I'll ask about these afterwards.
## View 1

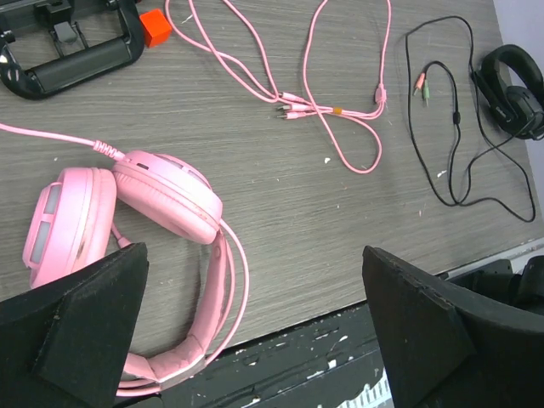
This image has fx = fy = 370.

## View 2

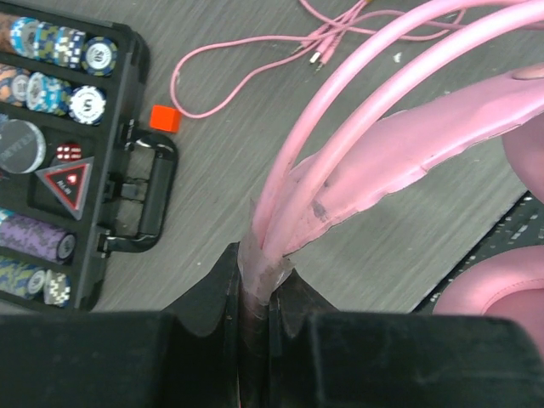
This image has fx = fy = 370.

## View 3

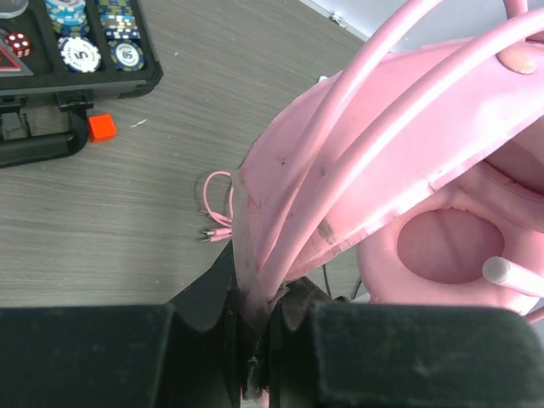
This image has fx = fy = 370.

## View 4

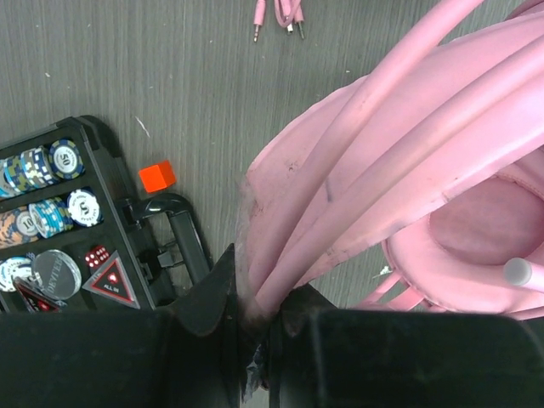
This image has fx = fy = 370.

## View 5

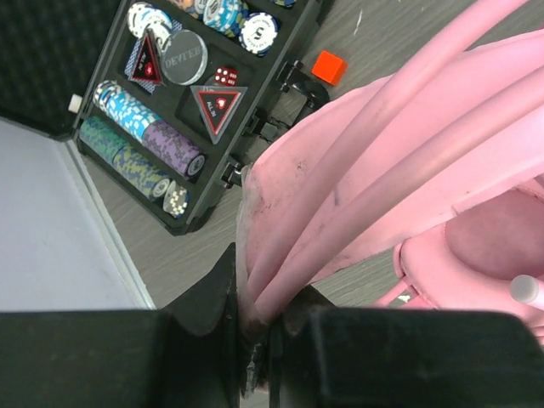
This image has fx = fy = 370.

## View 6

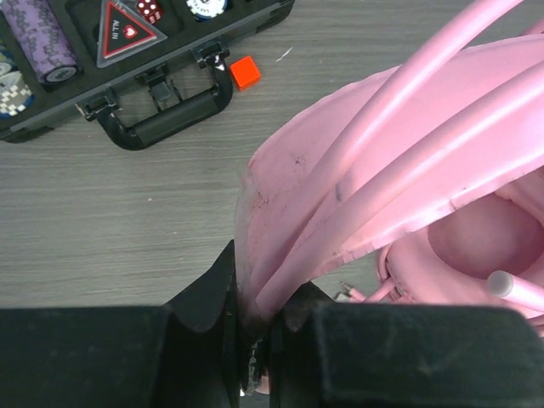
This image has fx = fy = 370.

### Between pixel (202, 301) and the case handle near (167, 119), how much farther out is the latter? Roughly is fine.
approximately 290 mm

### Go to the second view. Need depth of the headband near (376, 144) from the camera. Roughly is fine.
approximately 107 mm

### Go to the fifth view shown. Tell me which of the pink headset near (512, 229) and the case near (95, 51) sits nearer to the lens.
the pink headset

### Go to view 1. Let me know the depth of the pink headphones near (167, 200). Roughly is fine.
approximately 285 mm

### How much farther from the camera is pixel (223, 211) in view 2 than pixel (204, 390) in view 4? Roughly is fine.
364 mm

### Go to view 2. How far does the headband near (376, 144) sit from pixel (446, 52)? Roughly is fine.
approximately 29 mm

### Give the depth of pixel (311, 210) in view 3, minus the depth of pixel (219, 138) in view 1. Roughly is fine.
-332 mm

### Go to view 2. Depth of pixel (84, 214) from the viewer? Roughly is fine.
approximately 388 mm

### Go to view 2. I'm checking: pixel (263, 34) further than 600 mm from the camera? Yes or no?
no

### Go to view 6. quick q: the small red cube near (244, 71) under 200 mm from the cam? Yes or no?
no

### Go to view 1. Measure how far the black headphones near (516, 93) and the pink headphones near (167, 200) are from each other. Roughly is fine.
approximately 656 mm

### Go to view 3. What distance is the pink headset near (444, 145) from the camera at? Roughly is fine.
approximately 90 mm

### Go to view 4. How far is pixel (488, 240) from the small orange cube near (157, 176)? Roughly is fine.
approximately 296 mm

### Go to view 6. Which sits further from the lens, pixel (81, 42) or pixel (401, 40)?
pixel (401, 40)

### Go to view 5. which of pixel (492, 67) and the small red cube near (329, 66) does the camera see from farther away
the small red cube near (329, 66)

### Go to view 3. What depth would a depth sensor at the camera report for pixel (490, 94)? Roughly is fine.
approximately 94 mm

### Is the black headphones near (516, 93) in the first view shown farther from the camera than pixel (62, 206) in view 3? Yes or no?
yes

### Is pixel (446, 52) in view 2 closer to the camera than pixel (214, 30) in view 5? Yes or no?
yes

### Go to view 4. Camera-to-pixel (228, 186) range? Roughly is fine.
approximately 385 mm

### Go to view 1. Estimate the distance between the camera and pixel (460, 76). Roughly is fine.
approximately 668 mm

